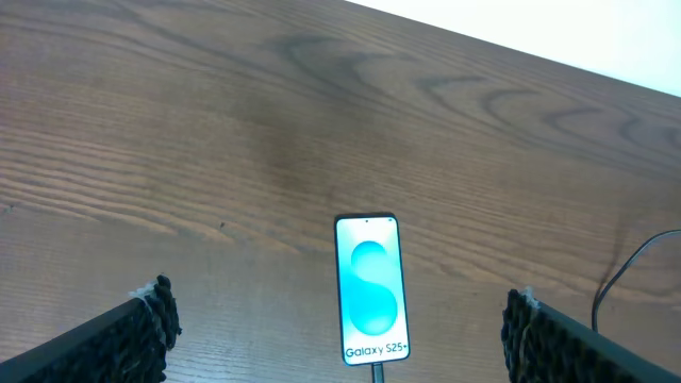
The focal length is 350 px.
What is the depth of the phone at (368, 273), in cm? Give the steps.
Physical size ≈ 16.0 cm
Edge pixels: (363, 214), (377, 361)
Size in the image = √((377 - 363)² + (361 - 214)²) = 148 px
Distance from the camera = focal length · physical size / size in the image = 350 · 16.0 / 148 = 37.8 cm
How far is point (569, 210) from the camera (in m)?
0.475
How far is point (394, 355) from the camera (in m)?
0.372
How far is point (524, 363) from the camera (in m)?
0.088
